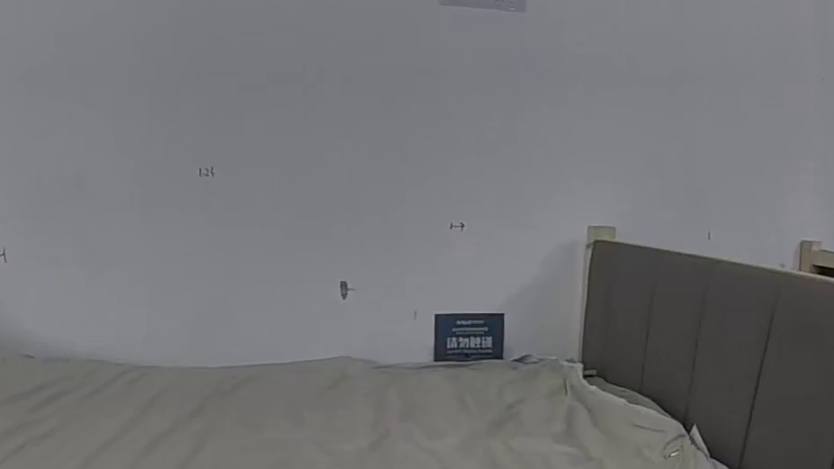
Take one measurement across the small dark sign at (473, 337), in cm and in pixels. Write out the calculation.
True size: about 17.4 cm
Endpoints: (434, 337), (503, 337)
Size in pixels = 503 - 434 = 69 px
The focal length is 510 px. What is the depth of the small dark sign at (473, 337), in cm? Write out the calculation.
Distance = focal length * true size / size in pixels = 510 * 17.4 / 69 = 128.6 cm
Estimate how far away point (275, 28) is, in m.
1.113
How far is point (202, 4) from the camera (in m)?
1.082
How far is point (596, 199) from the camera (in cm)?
124.9
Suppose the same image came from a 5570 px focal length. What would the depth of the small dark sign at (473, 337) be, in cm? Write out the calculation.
Distance = focal length * true size / size in pixels = 5570 * 17.4 / 69 = 1404.6 cm
